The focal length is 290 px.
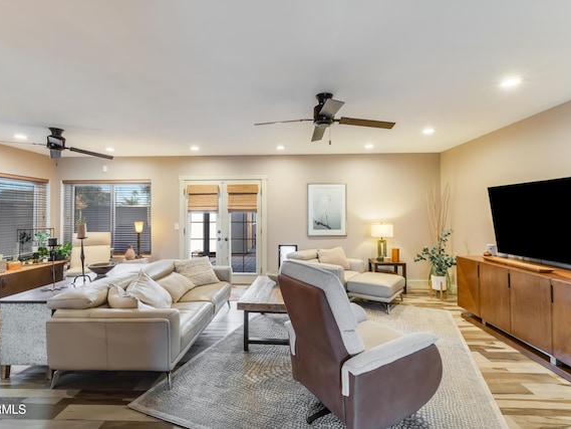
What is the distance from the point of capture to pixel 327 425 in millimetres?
1967

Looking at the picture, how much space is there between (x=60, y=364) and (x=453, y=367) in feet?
11.2

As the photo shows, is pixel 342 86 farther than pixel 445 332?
No

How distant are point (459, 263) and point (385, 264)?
1.21 meters

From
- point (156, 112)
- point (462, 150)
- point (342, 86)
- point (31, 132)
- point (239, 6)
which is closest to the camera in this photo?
point (239, 6)

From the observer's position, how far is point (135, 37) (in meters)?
1.90

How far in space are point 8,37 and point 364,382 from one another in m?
3.15

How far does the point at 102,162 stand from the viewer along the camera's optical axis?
5738 millimetres

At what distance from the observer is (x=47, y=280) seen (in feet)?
16.1

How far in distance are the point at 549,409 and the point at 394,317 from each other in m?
1.89

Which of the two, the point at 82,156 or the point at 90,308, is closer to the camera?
the point at 90,308

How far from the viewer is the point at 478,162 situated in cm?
459

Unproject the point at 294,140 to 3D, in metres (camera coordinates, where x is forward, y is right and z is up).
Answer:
(4.61, 0.14, 1.18)

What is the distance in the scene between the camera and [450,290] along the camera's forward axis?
5275mm

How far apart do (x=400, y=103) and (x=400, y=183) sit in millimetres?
2760

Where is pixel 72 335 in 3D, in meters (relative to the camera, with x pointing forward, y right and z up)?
(2.22, -1.69, -0.95)

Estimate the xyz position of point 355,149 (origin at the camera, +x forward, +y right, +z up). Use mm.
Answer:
(5326, 1272, 1190)

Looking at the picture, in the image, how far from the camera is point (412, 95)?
2977 millimetres

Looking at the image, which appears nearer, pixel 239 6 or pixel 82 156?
pixel 239 6

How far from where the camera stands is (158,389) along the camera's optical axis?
2.31 meters

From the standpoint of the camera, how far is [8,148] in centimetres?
475

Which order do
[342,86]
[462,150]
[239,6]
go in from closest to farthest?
[239,6], [342,86], [462,150]

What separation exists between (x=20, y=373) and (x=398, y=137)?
5.30 m
